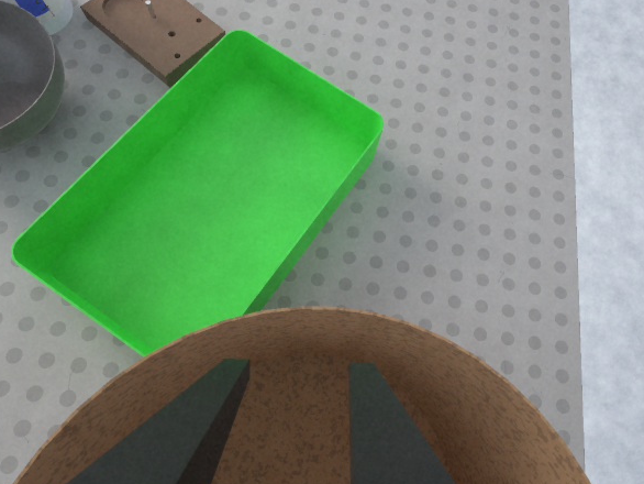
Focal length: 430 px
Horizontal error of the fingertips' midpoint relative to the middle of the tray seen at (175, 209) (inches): 6.6 inches
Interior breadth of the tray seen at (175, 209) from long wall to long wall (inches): 6.4 inches
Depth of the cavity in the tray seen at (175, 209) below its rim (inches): 1.9 inches
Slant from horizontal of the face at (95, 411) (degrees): 89 degrees
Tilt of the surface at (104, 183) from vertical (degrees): 0 degrees
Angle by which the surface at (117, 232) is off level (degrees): 0 degrees
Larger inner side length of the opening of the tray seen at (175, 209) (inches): 10.4 inches
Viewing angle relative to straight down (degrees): 19 degrees
